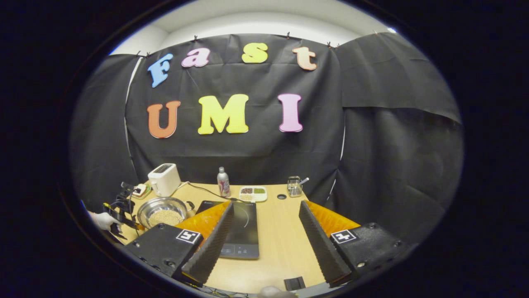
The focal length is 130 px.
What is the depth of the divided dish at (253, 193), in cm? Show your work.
True size ≈ 16.0 cm
Opposite edges: (239, 194), (267, 194)
Size in pixels = 267 − 239 = 28 px
Distance from the camera = focal length × true size ÷ size in pixels = 130 × 16.0 ÷ 28 = 74.3 cm
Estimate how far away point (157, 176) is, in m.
0.55
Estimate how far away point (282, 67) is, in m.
0.74
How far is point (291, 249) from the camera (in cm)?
34.4
